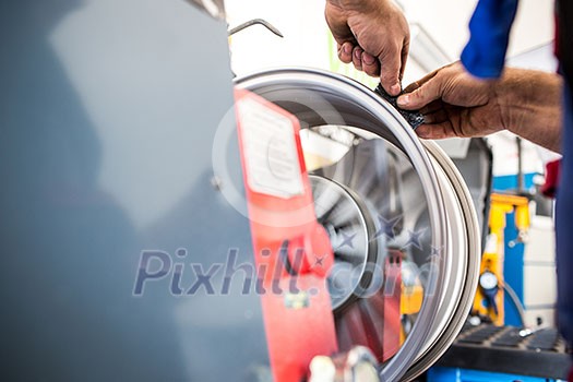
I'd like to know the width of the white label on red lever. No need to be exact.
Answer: 60 mm
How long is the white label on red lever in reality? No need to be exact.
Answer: 120 mm
